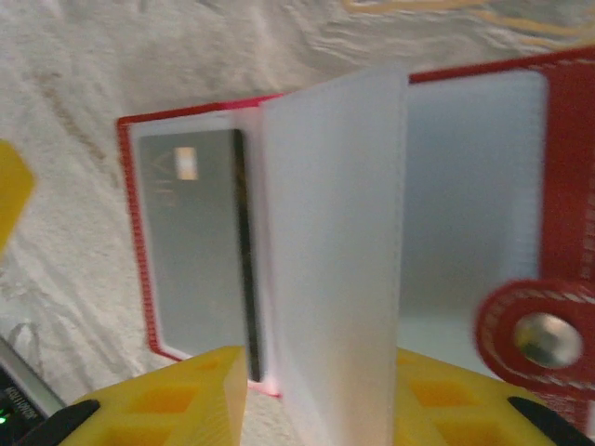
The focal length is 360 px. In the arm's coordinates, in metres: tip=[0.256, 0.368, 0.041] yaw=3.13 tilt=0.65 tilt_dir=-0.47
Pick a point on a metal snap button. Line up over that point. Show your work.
Metal snap button: pixel (544, 339)
Spot straight below the gripper: (346, 324)
Error right in the picture ≈ 0.051 m
Error up in the picture ≈ 0.018 m (measured parallel to the ground, though from here the point appears below the landing spot)
Picture right, in the arm's axes = (cos(yaw), sin(yaw)) = (cos(3.13), sin(3.13)) = (-1.000, 0.012)
Picture up, in the arm's axes = (-sin(yaw), cos(yaw)) = (-0.012, -1.000)
Move = error right × picture right + error up × picture up = 0.051 × (-1.000, 0.012) + 0.018 × (-0.012, -1.000) = (-0.051, -0.017) m
Target = tip + move = (0.256, 0.368) + (-0.051, -0.017) = (0.205, 0.351) m
Length of the move = √((-0.051)² + (-0.017)²) = 0.054 m
Already lined up (within 0.02 m)? 0.054 ≥ 0.02, so no
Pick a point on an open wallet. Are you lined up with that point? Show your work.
Open wallet: pixel (145, 230)
Spot straight below the gripper: (346, 324)
Error right in the picture ≈ -0.082 m
Error up in the picture ≈ 0.025 m
Picture right, in the arm's axes = (cos(yaw), sin(yaw)) = (cos(3.13), sin(3.13)) = (-1.000, 0.012)
Picture up, in the arm's axes = (-sin(yaw), cos(yaw)) = (-0.012, -1.000)
Move = error right × picture right + error up × picture up = -0.082 × (-1.000, 0.012) + 0.025 × (-0.012, -1.000) = (0.082, -0.026) m
Target = tip + move = (0.256, 0.368) + (0.082, -0.026) = (0.338, 0.342) m
Length of the move = √(0.082² + (-0.026)²) = 0.086 m
Lined up (within 0.02 m)? 0.086 ≥ 0.02, so no
